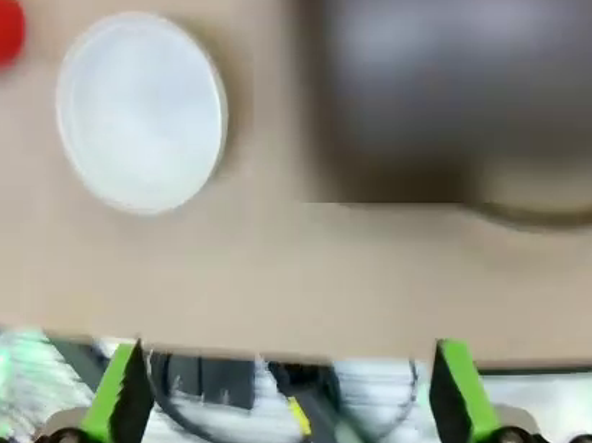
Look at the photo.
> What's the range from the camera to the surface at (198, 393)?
58.6cm.
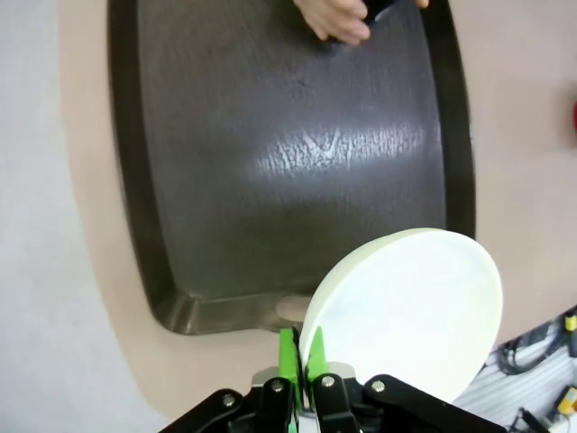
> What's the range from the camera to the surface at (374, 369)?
15.7cm.
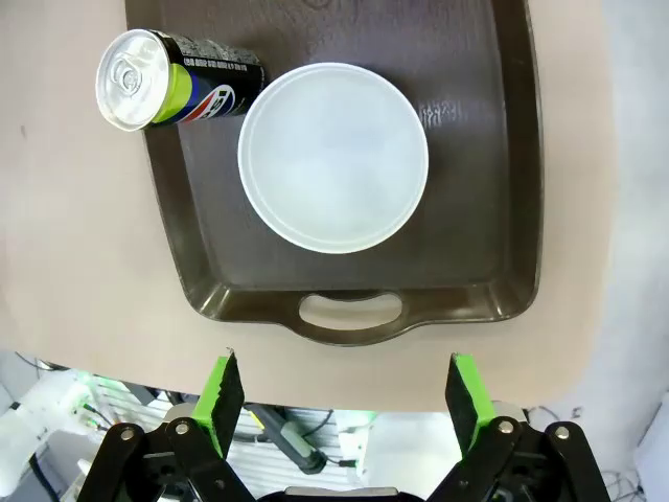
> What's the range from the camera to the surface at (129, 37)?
14.1cm.
